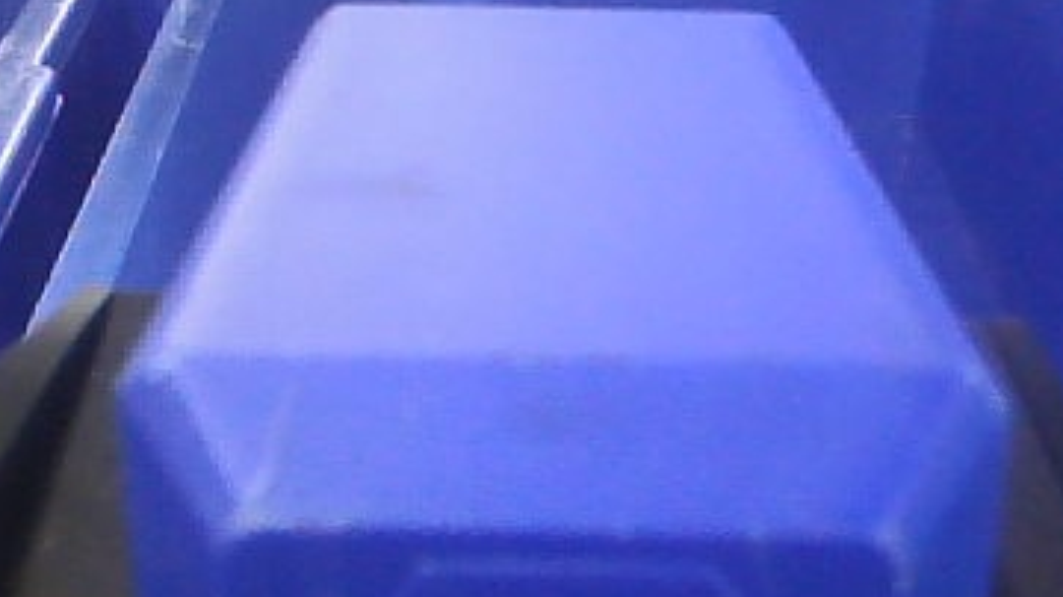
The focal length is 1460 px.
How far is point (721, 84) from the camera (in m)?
0.107
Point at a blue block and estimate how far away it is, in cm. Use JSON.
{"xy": [562, 406], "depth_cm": 7.0}
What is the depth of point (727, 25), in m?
0.120
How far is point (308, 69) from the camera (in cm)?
11.3
